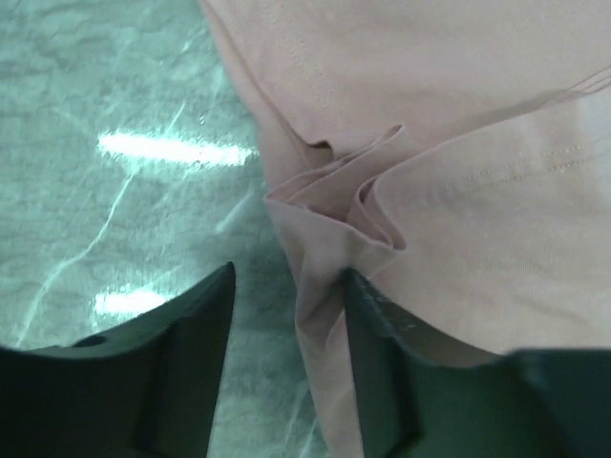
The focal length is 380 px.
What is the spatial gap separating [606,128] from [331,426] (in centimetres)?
18.6

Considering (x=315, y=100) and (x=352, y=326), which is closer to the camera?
(x=352, y=326)

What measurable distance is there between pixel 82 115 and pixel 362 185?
0.122 m

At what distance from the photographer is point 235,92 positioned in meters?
0.162

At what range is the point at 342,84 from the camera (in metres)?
0.165

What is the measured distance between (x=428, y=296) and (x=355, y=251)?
0.144ft

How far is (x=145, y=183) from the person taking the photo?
0.163m

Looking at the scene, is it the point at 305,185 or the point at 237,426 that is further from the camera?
the point at 237,426

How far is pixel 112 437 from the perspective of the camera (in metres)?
0.061

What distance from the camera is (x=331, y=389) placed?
0.598 ft

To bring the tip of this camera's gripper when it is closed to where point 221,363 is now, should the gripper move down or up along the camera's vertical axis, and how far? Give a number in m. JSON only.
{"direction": "down", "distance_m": 0.026}

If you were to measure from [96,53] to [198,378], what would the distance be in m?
0.139

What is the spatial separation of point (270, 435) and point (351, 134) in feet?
0.495

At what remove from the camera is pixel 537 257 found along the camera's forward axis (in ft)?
0.548

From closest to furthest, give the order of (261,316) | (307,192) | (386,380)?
1. (386,380)
2. (307,192)
3. (261,316)

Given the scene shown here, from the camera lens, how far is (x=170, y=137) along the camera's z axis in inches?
6.37

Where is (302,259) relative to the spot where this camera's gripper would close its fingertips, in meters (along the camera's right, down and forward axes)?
(0.005, -0.006, 0.007)

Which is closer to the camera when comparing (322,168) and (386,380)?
(386,380)

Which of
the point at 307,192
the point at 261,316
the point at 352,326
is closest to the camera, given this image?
the point at 352,326

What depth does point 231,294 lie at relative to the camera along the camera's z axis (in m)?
0.139

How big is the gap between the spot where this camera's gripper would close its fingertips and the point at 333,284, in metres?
0.023

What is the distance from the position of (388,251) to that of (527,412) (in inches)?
5.17

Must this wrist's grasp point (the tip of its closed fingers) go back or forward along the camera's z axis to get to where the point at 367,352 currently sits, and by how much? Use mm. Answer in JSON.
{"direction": "back", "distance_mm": 55}

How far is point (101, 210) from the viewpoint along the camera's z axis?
162 millimetres

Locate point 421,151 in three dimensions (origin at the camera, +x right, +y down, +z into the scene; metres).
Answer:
(0.053, -0.036, 0.167)

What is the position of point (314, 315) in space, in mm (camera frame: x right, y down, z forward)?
(5, 37, 167)

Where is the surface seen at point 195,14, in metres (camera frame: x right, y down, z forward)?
(-0.046, -0.092, 0.156)
